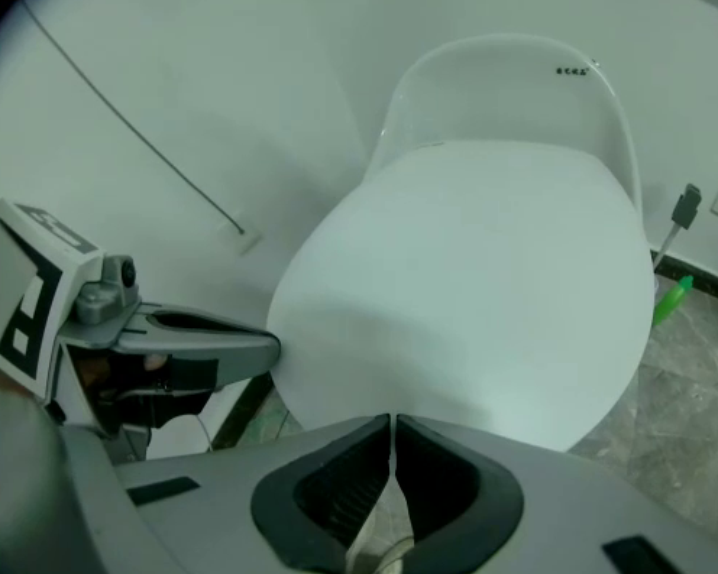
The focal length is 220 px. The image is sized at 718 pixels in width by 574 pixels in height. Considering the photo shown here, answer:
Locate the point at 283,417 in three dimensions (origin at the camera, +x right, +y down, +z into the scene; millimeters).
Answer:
(-241, 383, 588)

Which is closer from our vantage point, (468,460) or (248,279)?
(468,460)

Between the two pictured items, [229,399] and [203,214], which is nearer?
[203,214]

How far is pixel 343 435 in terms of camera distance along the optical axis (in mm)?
81

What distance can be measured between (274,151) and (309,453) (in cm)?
71.8

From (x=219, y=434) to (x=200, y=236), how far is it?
1.847ft

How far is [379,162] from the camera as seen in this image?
14.68 inches

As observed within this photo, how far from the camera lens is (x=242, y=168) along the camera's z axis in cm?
53.0

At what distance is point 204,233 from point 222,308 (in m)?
0.199

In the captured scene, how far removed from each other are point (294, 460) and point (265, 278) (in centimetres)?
64.5

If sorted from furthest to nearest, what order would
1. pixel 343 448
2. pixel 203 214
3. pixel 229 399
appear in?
pixel 229 399 > pixel 203 214 > pixel 343 448

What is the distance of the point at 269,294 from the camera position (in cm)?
66.7

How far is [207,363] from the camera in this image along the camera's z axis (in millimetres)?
100

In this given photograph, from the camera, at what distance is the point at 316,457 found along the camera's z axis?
6.3 cm

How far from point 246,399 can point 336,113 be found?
0.989 m

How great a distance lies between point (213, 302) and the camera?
0.543m

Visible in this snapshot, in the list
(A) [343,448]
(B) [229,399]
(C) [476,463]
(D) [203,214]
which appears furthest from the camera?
(B) [229,399]

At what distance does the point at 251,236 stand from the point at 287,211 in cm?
13.5

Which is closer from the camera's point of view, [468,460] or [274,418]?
[468,460]

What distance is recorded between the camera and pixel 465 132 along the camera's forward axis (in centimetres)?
30.5

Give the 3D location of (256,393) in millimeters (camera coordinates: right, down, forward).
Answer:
(-332, 326, 625)

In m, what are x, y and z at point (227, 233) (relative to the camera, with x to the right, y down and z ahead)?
(-0.341, -0.142, 0.542)

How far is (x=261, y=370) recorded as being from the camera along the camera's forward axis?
0.427ft
